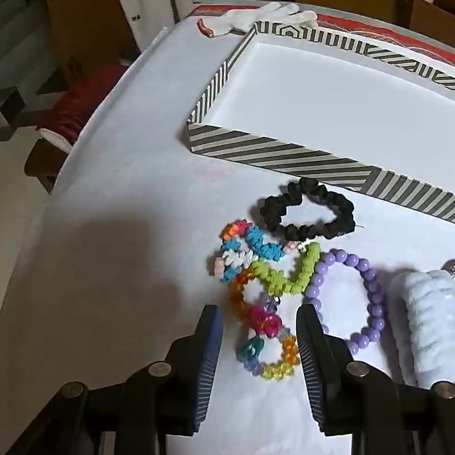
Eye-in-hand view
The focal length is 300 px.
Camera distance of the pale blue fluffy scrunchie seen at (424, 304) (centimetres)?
16.0 cm
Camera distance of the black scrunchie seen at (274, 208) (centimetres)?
21.2 cm
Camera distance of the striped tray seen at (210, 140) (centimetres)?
22.5 cm
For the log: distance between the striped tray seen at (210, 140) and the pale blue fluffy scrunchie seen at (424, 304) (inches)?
7.7 in
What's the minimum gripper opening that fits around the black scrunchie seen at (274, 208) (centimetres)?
7.2 cm
